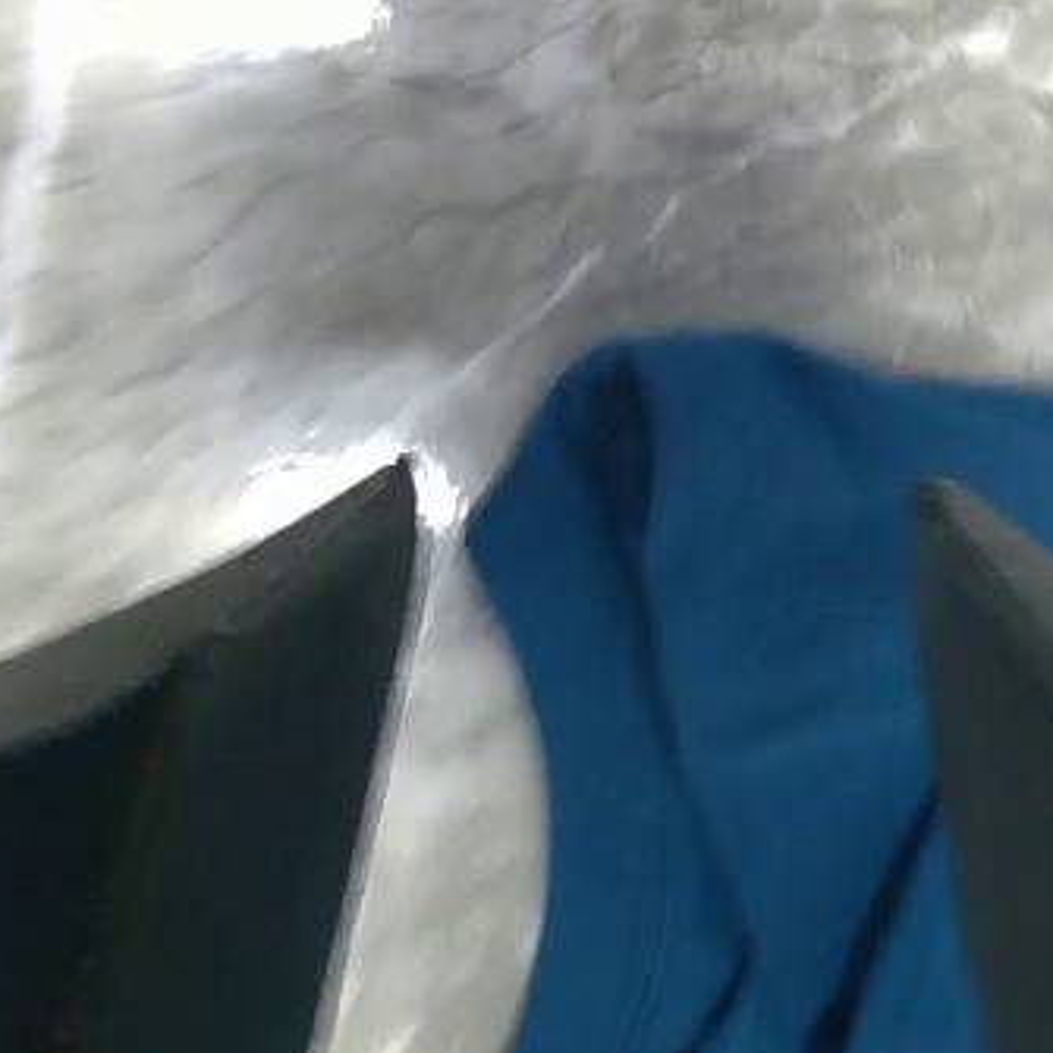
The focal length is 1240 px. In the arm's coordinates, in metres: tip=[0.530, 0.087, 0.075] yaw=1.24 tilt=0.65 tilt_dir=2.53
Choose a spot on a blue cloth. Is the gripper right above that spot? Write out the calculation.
Blue cloth: pixel (693, 542)
Spot straight below the gripper: (605, 367)
Offset right in the picture ≈ 0.015 m
Offset up in the picture ≈ -0.033 m
Picture right, in the arm's axes = (cos(yaw), sin(yaw)) = (cos(1.24), sin(1.24)) = (0.325, 0.946)
Picture up, in the arm's axes = (-sin(yaw), cos(yaw)) = (-0.946, 0.325)
Move = offset right · picture right + offset up · picture up = 0.015 · (0.325, 0.946) + (-0.033) · (-0.946, 0.325) = (0.036, 0.003) m
Target = tip + move = (0.530, 0.087) + (0.036, 0.003) = (0.566, 0.090) m
Length of the move = √(0.036² + 0.003²) = 0.036 m
Lined up (within 0.02 m)? 0.036 ≥ 0.02, so no
